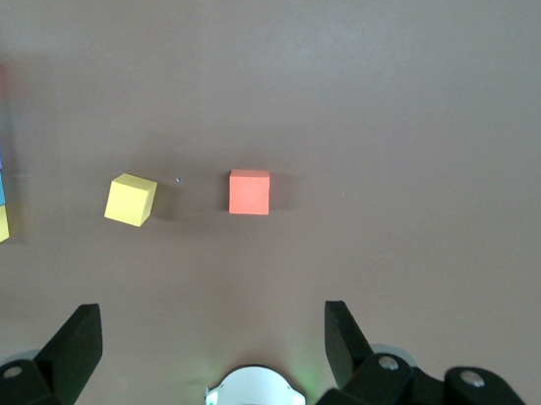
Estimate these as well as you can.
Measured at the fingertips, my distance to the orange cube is 431 mm.
